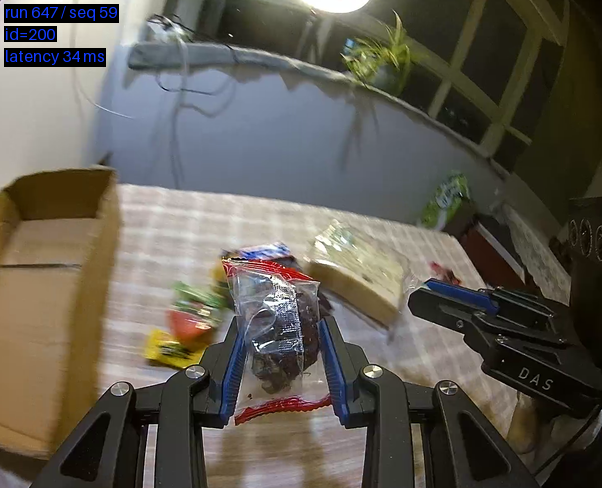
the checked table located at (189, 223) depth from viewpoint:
27.1 cm
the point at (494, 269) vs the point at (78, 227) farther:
the point at (494, 269)
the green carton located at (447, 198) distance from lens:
83.7 cm
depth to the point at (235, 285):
11.4 cm
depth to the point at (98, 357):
13.3 cm
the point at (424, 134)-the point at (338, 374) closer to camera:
the point at (338, 374)
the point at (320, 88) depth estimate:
59.9 cm
